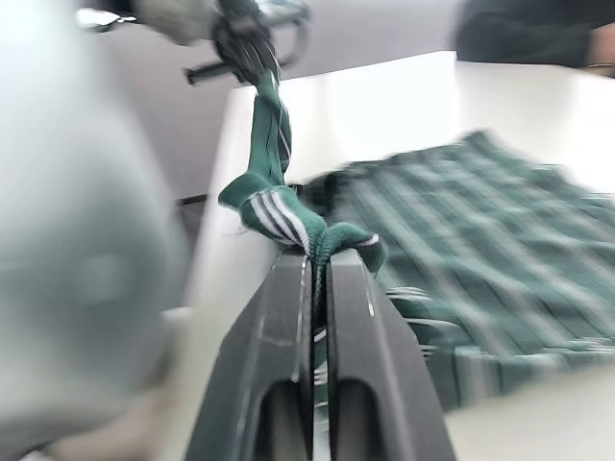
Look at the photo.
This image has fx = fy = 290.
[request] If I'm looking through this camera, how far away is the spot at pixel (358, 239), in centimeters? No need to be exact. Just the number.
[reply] 10
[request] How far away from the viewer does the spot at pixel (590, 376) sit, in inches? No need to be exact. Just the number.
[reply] 7
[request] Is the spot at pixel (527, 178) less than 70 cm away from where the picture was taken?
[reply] Yes.
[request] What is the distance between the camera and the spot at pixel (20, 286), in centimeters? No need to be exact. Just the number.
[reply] 13
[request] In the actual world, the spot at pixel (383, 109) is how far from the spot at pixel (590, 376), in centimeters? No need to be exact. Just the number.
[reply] 49
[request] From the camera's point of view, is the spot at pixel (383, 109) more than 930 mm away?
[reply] No.
